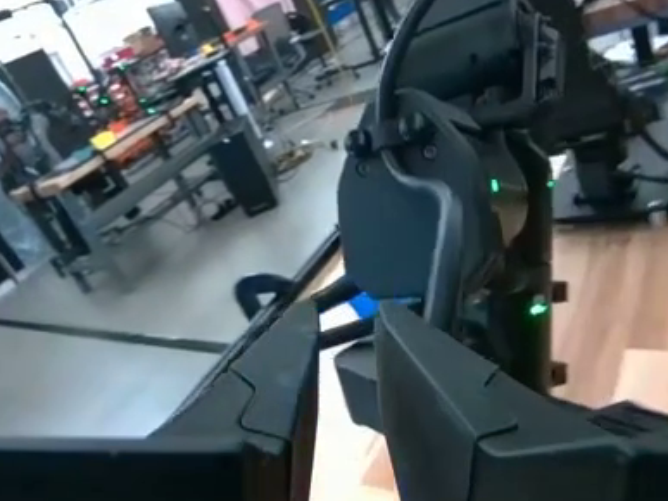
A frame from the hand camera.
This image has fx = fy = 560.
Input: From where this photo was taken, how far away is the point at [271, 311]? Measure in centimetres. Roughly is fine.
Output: ~73 centimetres
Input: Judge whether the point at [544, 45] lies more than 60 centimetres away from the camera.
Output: No
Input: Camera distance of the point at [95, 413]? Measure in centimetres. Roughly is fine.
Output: ~243 centimetres
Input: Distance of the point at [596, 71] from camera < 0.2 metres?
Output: No
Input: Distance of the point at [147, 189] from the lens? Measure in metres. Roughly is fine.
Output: ~3.69 metres
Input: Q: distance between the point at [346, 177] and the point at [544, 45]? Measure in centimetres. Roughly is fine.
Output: ~11 centimetres
